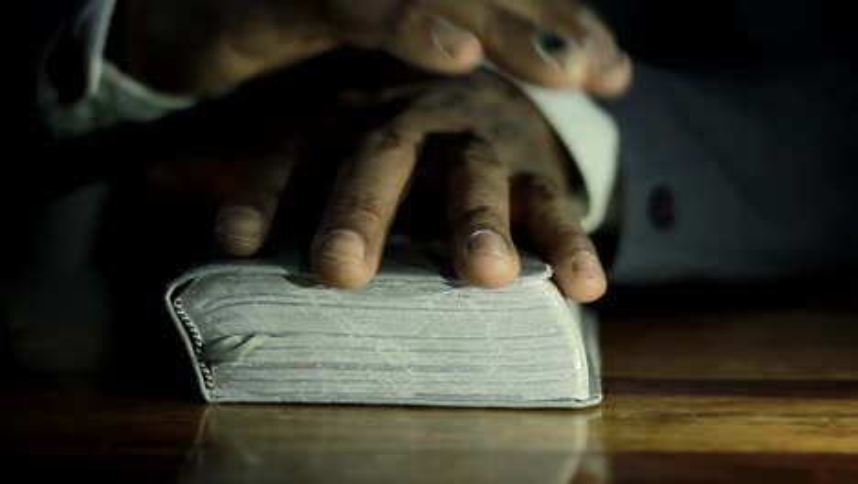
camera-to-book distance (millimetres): 624
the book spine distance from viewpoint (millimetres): 639
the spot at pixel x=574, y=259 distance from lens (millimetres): 634
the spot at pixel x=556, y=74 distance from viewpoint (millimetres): 692
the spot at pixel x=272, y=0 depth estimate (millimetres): 745
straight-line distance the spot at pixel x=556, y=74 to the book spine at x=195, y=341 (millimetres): 173
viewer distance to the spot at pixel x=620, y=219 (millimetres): 828
